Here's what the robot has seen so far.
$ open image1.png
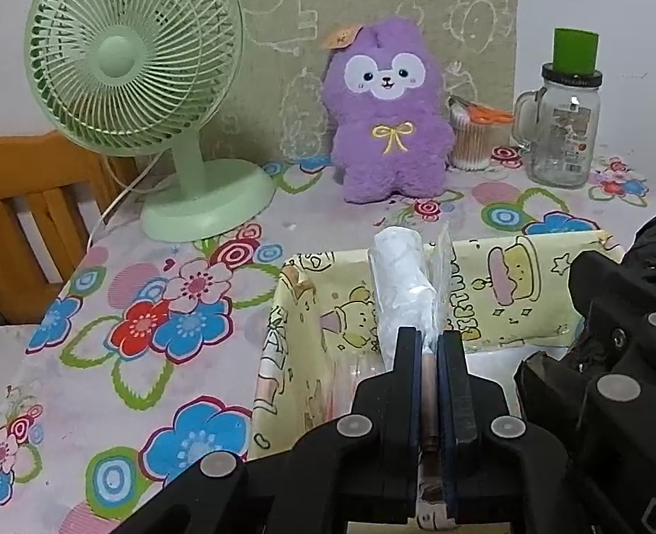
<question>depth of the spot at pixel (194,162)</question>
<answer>479mm</answer>
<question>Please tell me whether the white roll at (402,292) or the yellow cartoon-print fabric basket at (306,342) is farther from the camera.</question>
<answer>The yellow cartoon-print fabric basket</answer>
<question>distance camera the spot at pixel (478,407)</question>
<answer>81mm</answer>
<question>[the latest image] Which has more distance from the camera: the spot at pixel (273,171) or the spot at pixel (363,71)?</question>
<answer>The spot at pixel (273,171)</answer>
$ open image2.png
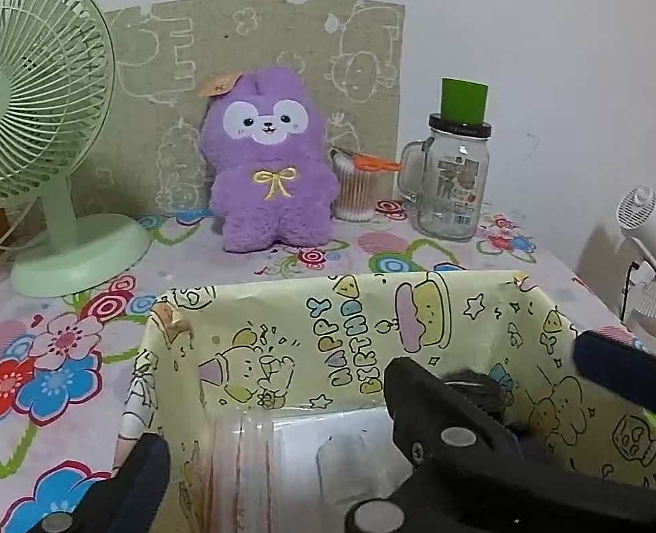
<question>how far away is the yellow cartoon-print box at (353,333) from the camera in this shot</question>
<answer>206mm</answer>
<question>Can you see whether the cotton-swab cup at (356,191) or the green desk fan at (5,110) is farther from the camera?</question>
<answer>The cotton-swab cup</answer>
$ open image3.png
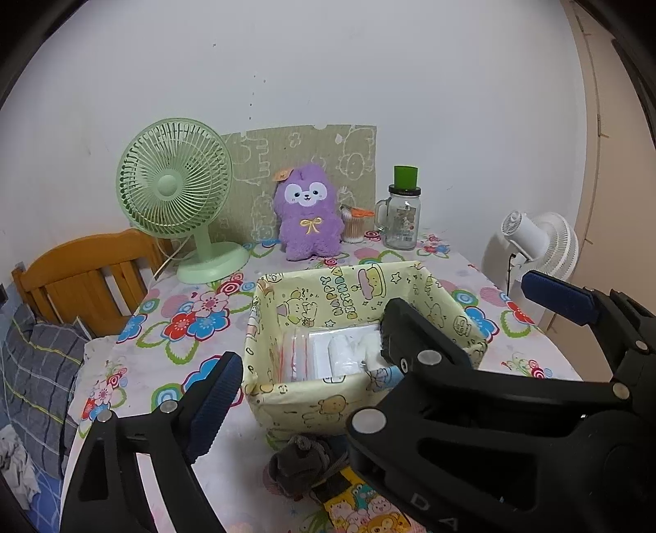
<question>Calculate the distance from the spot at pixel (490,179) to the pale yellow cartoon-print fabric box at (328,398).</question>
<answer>819mm</answer>
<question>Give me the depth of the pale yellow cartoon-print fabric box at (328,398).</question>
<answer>157mm</answer>
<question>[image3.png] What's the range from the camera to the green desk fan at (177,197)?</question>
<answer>332mm</answer>
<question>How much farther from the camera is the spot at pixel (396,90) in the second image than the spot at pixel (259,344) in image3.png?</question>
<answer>321mm</answer>
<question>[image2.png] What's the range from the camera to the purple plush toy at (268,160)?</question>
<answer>413mm</answer>
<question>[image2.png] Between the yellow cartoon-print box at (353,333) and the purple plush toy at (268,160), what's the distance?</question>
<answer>261mm</answer>
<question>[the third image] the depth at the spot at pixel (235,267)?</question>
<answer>500mm</answer>
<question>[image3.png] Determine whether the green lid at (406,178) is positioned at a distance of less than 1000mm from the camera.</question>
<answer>Yes</answer>
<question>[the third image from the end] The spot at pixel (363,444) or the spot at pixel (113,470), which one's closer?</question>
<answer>The spot at pixel (363,444)</answer>
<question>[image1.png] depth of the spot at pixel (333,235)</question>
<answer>438mm</answer>
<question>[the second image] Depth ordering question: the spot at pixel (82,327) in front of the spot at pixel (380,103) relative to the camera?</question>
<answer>Yes</answer>
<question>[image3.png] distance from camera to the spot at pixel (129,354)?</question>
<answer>291mm</answer>
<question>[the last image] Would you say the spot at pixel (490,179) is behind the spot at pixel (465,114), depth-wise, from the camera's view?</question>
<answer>Yes</answer>
